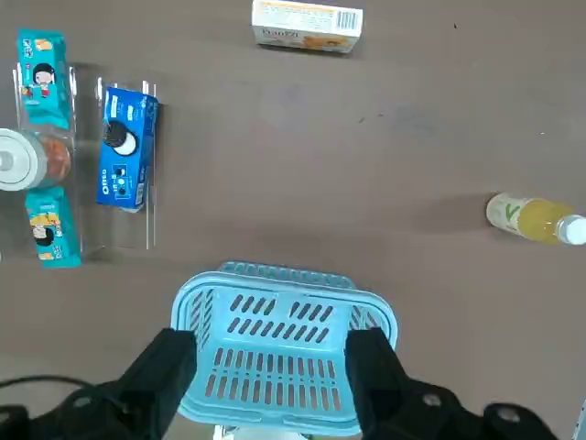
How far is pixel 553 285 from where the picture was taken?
2.258 feet

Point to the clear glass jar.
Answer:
(27, 160)

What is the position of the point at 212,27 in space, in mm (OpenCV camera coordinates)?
(-136, -323, 577)

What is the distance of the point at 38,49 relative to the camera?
0.464 meters

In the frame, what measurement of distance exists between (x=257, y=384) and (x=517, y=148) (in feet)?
2.043

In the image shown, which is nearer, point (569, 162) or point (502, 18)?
point (502, 18)

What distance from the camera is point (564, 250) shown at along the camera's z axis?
674 mm

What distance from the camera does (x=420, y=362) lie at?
715 mm

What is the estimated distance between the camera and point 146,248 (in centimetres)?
64.9

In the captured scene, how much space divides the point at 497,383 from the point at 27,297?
37.35 inches

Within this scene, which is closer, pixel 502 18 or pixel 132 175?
pixel 132 175

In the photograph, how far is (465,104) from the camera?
2.014ft

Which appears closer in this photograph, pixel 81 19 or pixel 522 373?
pixel 81 19

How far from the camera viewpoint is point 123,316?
26.53 inches

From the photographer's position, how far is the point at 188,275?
0.662 meters

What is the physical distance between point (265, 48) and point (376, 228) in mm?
368

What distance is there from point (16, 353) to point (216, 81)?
0.646 meters

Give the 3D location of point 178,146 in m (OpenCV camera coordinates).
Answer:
(-0.205, -0.135, 0.614)
